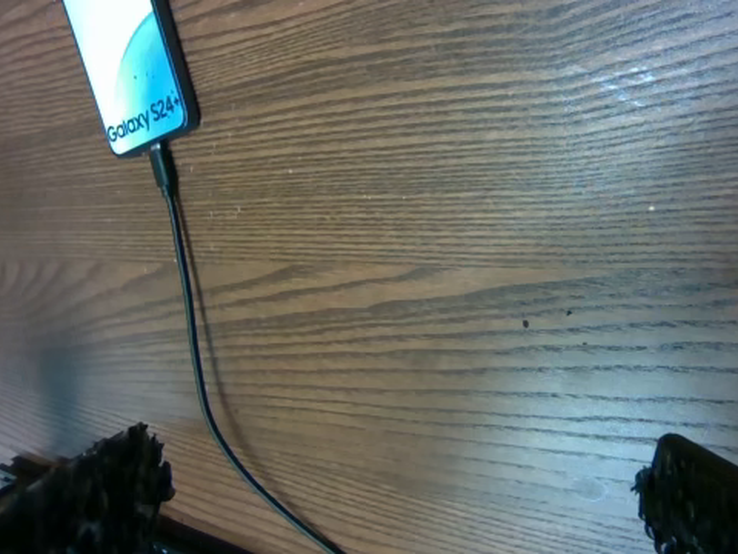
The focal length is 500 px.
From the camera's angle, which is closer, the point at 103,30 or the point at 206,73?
the point at 206,73

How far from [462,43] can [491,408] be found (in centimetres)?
15.0

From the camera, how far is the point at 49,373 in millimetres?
449

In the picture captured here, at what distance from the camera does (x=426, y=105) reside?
7.73 inches

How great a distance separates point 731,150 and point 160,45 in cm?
25.4

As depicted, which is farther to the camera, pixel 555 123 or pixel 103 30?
pixel 103 30

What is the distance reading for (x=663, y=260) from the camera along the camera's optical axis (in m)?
0.163

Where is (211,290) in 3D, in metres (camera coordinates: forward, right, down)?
(0.298, -0.090, 0.008)

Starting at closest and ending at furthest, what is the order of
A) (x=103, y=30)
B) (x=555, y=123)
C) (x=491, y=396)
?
(x=555, y=123), (x=491, y=396), (x=103, y=30)

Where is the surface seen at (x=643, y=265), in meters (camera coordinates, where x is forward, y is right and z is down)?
(0.167, 0.096, -0.004)

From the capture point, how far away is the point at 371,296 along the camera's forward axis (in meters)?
0.236

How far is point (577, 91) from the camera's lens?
165 mm

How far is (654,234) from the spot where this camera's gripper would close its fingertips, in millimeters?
123

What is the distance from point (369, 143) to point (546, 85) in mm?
77

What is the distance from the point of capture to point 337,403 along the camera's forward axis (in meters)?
0.267

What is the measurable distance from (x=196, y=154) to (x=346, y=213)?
0.329 feet

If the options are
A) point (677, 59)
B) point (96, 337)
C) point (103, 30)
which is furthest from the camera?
point (96, 337)

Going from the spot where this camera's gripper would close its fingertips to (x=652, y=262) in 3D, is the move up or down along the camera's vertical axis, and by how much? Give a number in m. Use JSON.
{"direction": "up", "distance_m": 0.039}

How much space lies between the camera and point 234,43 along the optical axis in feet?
0.792

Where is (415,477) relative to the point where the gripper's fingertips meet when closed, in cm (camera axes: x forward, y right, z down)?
(15.6, 1.6, 6.7)

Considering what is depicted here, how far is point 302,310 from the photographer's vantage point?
263 mm

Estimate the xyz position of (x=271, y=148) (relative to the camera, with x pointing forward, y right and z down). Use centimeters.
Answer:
(24.6, -4.7, -6.2)

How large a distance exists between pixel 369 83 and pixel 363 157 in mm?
30

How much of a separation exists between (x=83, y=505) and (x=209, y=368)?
0.823ft

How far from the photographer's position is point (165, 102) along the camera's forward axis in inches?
10.44

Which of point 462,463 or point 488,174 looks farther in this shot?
point 462,463

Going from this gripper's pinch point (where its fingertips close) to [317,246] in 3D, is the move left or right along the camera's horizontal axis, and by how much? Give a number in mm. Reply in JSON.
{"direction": "left", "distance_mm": 32}
